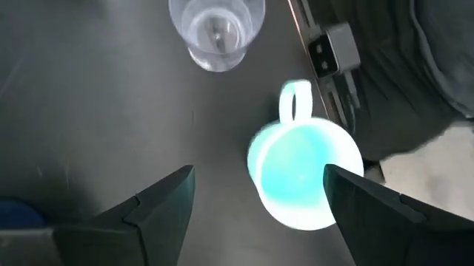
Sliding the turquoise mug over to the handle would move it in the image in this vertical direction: up.
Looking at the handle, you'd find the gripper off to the left in this shot.
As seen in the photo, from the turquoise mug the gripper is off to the left.
